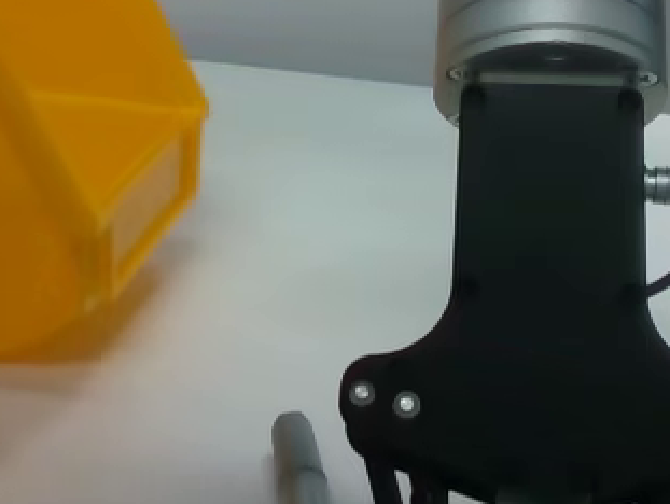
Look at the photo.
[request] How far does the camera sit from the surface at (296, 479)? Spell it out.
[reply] thirty-seven centimetres
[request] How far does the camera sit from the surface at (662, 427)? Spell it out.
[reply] twenty-seven centimetres
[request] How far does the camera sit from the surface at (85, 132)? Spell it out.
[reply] fifty-two centimetres
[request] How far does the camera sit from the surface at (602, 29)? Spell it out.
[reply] twenty-eight centimetres
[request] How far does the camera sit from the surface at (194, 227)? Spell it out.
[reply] fifty-seven centimetres
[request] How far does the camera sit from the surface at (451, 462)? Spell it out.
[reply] twenty-seven centimetres
